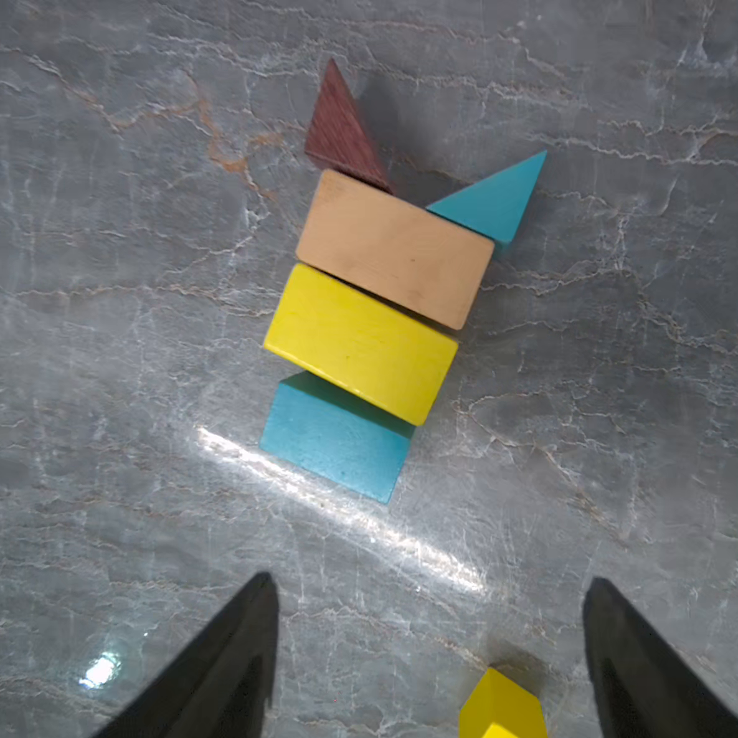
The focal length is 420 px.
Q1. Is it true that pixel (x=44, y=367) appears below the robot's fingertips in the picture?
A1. No

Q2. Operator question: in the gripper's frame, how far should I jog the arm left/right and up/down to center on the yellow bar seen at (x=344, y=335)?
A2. 2.8 centimeters to the left; 3.3 centimeters up

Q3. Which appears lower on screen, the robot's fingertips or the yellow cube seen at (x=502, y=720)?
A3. The yellow cube seen at (x=502, y=720)

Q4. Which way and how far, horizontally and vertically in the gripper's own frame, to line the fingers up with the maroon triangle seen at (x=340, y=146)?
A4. 2.9 centimeters to the left; 8.6 centimeters up

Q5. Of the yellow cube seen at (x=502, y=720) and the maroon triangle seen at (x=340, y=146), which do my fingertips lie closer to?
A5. The yellow cube

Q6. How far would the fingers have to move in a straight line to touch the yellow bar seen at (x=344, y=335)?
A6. About 7.9 centimeters

